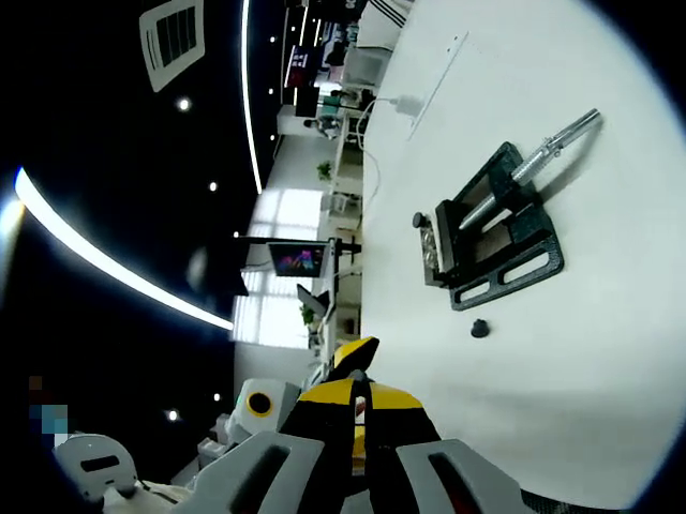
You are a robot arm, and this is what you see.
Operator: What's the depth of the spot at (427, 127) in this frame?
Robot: 34.7 cm.
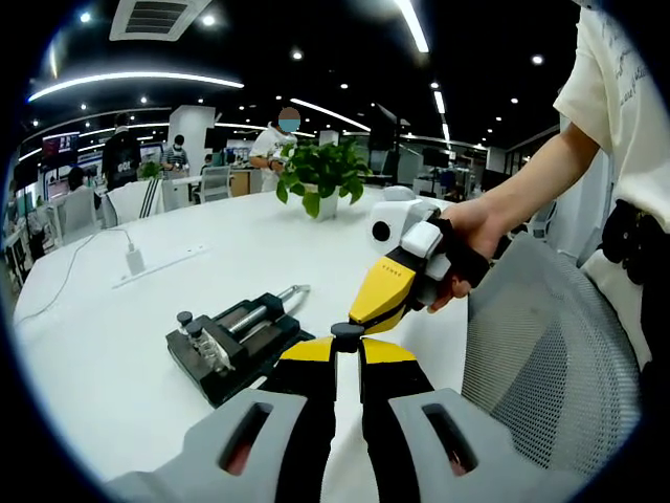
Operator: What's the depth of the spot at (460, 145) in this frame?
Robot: 500.3 cm.
